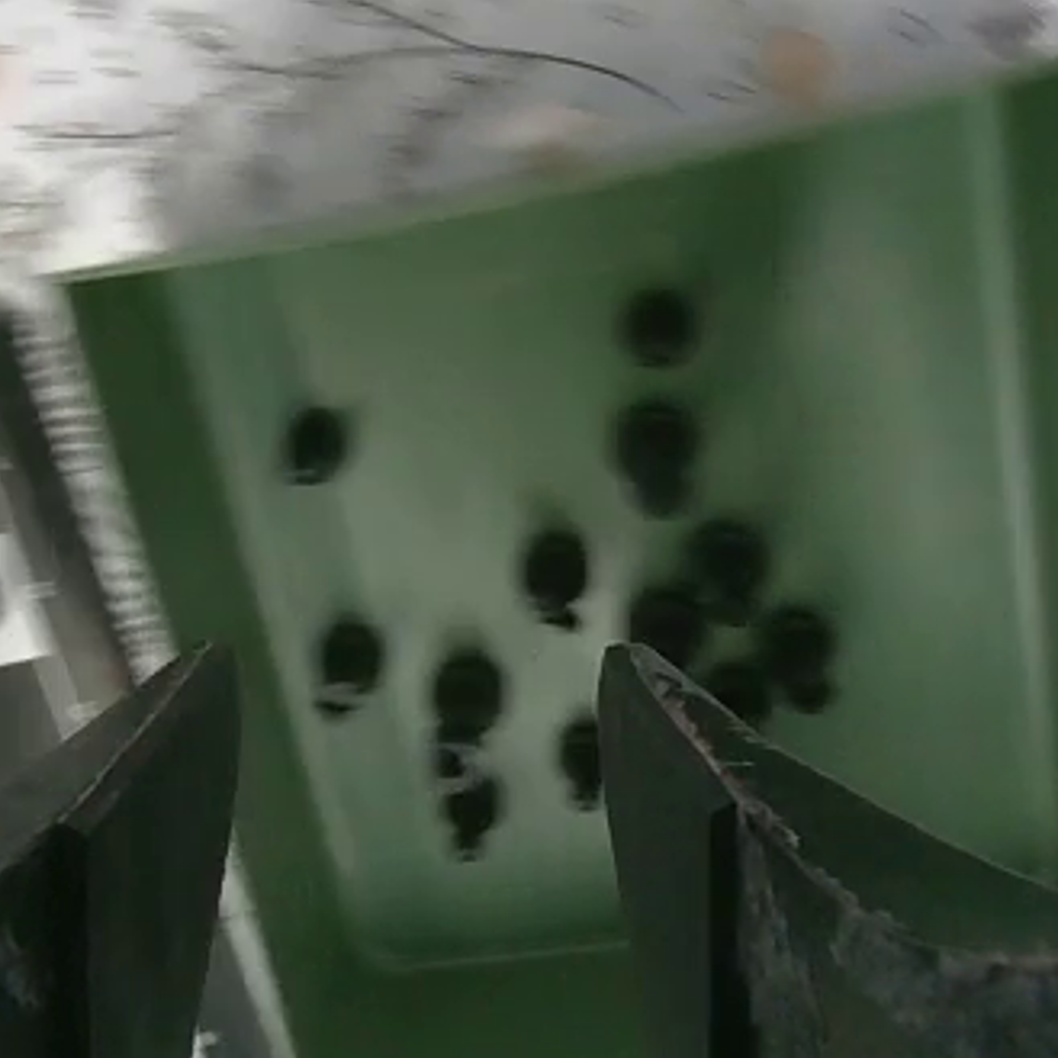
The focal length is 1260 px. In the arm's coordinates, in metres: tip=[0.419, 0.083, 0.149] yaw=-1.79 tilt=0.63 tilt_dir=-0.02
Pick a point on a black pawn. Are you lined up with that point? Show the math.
Black pawn: at (316, 445)
Where the gripper would land if lowered vertically: (507, 449)
Error right in the image ≈ -0.042 m
Error up in the image ≈ 0.002 m
Image right, in the arm's axes = (cos(yaw), sin(yaw)) = (cos(-1.79), sin(-1.79)) = (-0.217, -0.976)
Image up, in the arm's axes = (-sin(yaw), cos(yaw)) = (0.976, -0.217)
Move = error right × image right + error up × image up = -0.042 × (-0.217, -0.976) + 0.002 × (0.976, -0.217) = (0.011, 0.041) m
Target = tip + move = (0.419, 0.083) + (0.011, 0.041) = (0.430, 0.124) m
Length of the move = √(0.011² + 0.041²) = 0.042 m
Lined up (within 0.02 m)? 0.042 ≥ 0.02, so no
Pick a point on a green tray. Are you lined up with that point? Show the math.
Green tray: at (908, 381)
Where the gripper would land if lowered vertically: (507, 449)
Error right in the image ≈ 0.085 m
Error up in the image ≈ 0.017 m
Image right, in the arm's axes = (cos(yaw), sin(yaw)) = (cos(-1.79), sin(-1.79)) = (-0.217, -0.976)
Image up, in the arm's axes = (-sin(yaw), cos(yaw)) = (0.976, -0.217)
Move = error right × image right + error up × image up = 0.085 × (-0.217, -0.976) + 0.017 × (0.976, -0.217) = (-0.002, -0.087) m
Target = tip + move = (0.419, 0.083) + (-0.002, -0.087) = (0.417, -0.004) m
Length of the move = √((-0.002)² + (-0.087)²) = 0.087 m
Lined up (within 0.02 m)? 0.087 ≥ 0.02, so no
